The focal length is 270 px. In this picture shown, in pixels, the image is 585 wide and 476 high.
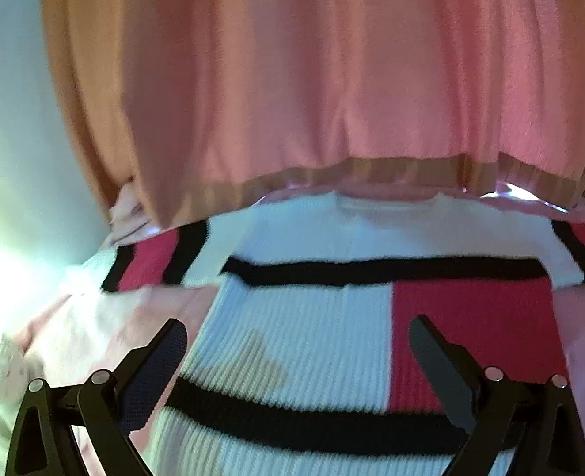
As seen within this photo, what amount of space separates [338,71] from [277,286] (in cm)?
32.3

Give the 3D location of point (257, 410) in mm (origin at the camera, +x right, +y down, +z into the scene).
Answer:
(-33, 160, 216)

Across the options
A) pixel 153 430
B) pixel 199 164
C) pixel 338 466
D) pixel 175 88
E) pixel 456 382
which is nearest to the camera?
pixel 456 382

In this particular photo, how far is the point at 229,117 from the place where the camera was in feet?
1.291

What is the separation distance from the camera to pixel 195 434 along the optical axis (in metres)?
0.200

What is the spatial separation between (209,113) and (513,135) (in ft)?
1.692

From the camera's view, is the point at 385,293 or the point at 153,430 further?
the point at 385,293

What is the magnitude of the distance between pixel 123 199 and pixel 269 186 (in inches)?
11.77

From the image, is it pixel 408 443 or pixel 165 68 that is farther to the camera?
pixel 165 68

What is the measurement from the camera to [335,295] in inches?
12.46

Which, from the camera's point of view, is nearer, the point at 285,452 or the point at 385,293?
the point at 285,452

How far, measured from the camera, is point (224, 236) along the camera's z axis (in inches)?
17.34

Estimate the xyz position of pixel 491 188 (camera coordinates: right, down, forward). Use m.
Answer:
(0.373, -0.094, 0.411)

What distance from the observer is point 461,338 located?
230mm

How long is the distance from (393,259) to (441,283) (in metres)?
0.073

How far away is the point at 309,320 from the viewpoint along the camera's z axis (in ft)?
0.964

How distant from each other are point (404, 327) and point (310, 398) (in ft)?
0.398

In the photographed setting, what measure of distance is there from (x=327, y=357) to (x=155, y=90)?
0.416 metres

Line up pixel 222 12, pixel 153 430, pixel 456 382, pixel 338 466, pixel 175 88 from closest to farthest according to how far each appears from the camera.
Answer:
pixel 456 382 → pixel 338 466 → pixel 153 430 → pixel 222 12 → pixel 175 88

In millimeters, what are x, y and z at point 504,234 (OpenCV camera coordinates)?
(323, -7, 326)

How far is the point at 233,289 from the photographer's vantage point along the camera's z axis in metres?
0.342

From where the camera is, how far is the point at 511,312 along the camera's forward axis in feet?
0.758

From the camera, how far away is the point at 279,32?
309 mm
